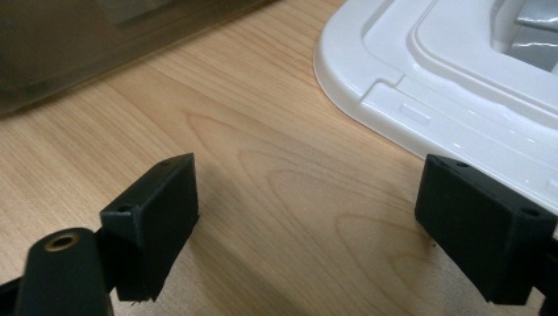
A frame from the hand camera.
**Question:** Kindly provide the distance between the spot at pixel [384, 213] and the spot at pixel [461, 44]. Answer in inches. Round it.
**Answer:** 3 in.

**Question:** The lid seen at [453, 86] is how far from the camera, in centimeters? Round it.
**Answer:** 12 cm.

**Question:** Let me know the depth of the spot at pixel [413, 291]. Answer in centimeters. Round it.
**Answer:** 9 cm.

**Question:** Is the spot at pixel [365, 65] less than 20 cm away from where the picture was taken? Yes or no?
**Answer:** Yes.

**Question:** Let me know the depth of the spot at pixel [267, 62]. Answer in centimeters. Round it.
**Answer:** 14 cm.

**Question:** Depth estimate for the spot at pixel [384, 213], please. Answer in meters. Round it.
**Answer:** 0.10 m.

